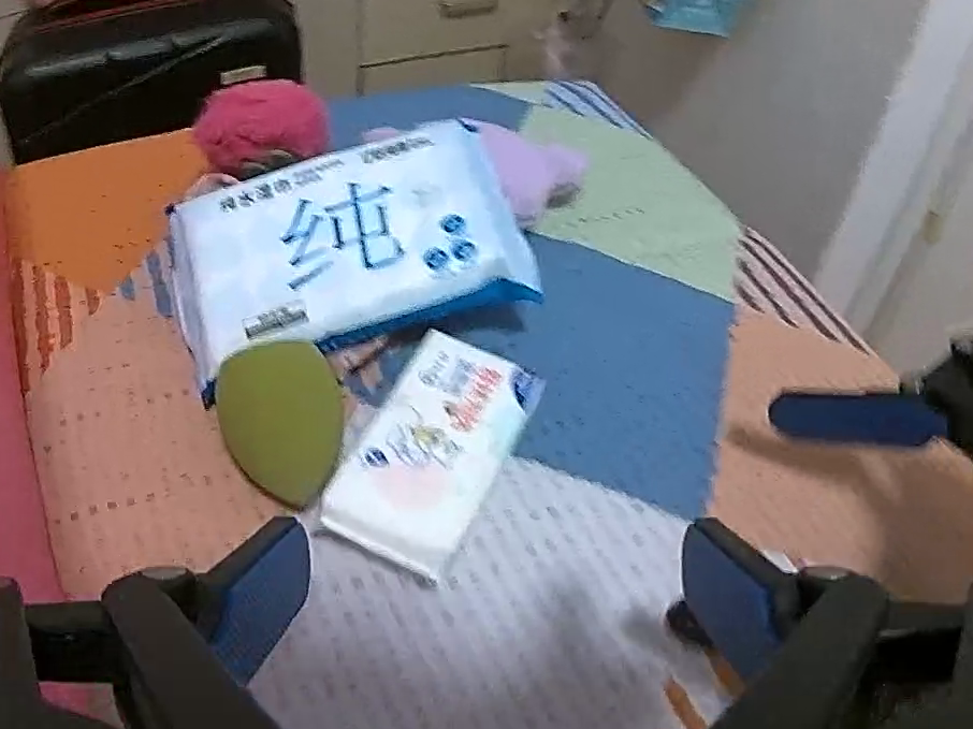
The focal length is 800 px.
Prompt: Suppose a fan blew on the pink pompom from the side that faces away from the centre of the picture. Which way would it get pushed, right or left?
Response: Right.

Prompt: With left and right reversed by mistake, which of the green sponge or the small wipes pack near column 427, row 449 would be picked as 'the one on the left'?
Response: The small wipes pack.

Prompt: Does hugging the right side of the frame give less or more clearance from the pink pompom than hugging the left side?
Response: More.

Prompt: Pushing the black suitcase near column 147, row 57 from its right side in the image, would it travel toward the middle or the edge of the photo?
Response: The edge.

